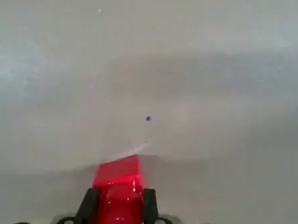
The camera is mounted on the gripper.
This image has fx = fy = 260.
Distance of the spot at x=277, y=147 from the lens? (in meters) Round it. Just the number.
0.20
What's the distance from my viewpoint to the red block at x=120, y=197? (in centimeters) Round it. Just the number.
14
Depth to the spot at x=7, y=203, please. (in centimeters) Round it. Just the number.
19
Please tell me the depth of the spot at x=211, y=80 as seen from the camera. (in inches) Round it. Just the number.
8
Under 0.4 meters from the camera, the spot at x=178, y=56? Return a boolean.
true
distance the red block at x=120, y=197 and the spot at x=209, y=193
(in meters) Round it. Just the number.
0.09
